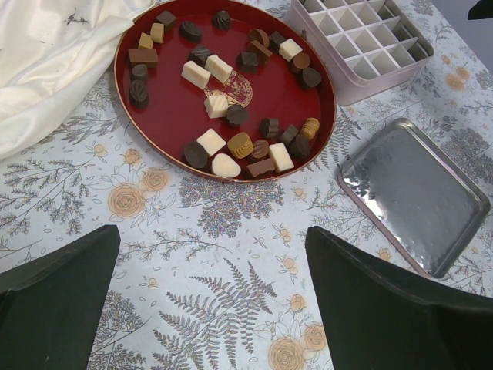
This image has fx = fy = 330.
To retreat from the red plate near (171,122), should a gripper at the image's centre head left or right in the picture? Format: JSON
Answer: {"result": "right"}
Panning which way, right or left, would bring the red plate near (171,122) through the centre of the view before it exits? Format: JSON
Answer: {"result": "left"}
